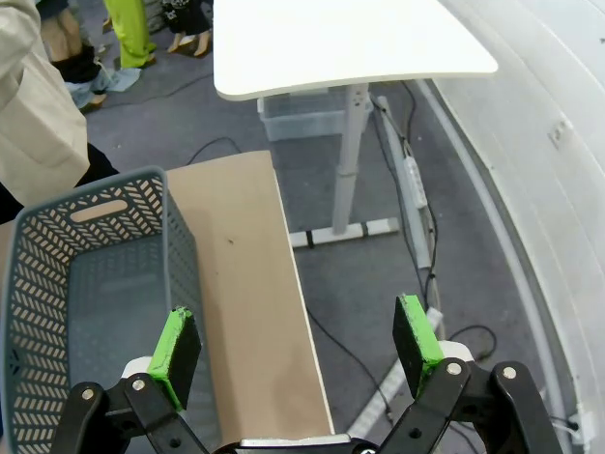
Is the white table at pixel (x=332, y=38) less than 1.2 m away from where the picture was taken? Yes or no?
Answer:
Yes
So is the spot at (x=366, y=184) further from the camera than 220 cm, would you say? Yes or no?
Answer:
No
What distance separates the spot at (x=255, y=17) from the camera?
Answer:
71.4 cm from the camera.
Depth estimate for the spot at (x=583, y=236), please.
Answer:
The camera is 93.9 cm from the spot at (x=583, y=236).
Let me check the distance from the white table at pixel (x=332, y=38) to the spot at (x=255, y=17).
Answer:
The distance is about 20.5 cm.
